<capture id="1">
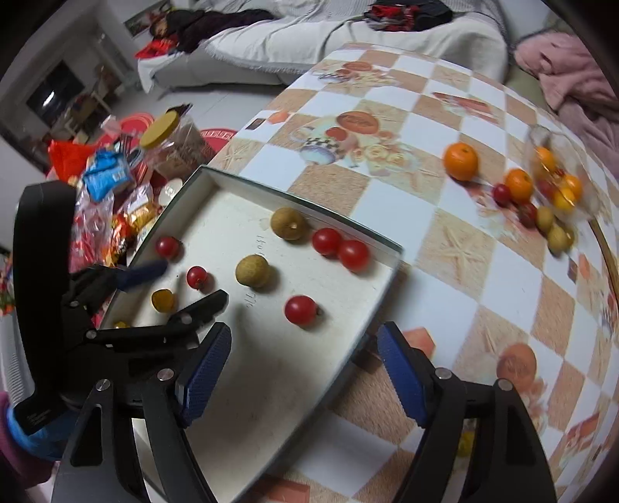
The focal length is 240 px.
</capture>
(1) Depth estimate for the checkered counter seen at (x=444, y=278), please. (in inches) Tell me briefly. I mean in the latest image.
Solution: Approximately 6.4 in.
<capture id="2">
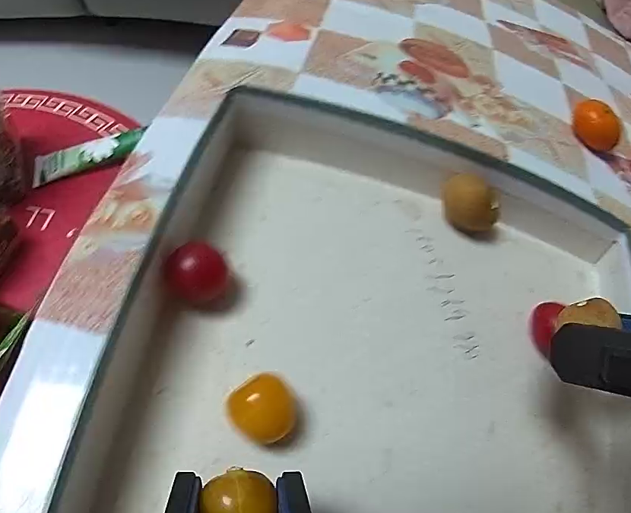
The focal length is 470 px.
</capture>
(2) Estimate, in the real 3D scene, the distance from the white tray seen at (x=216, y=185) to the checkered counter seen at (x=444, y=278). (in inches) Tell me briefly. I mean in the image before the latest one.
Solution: 9.4 in
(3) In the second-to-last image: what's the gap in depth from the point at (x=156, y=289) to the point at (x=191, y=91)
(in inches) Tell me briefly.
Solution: by 53.4 in
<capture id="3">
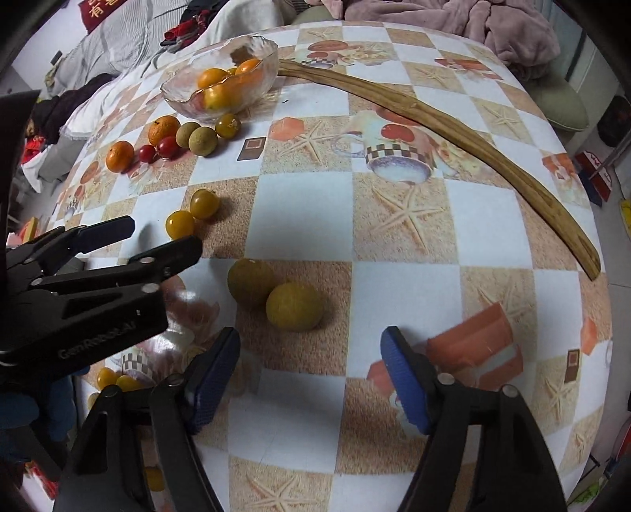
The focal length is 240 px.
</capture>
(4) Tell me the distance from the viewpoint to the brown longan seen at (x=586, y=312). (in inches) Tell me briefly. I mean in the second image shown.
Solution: Looks like 5.6 in.
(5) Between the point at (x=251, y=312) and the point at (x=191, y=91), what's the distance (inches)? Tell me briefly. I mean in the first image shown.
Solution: They're about 92.3 in apart.
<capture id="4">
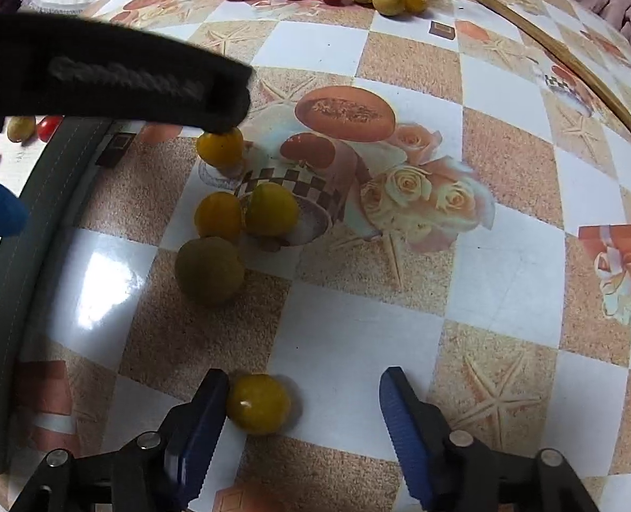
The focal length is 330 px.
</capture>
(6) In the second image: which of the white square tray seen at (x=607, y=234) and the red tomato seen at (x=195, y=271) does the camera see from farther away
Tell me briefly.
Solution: The farther one is the white square tray.
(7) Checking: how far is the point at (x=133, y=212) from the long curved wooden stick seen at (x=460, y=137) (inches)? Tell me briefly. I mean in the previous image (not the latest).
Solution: About 11.3 in.
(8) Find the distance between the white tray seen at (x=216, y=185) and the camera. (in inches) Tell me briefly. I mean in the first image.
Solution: 9.4 in.
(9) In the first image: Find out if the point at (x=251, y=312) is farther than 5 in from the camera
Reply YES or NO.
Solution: YES
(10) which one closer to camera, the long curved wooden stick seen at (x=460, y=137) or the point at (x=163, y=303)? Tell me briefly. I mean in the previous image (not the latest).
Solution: I'd say the point at (x=163, y=303).
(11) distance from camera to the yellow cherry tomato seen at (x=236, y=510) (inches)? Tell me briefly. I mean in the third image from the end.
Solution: Maybe 3.8 in.
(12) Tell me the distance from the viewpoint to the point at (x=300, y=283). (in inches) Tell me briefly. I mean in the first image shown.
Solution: I'd estimate 7.2 in.
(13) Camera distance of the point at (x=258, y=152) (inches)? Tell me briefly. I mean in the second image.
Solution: Roughly 8.8 in from the viewpoint.
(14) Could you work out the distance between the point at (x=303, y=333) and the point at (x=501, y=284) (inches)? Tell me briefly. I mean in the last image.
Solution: Around 3.6 in.
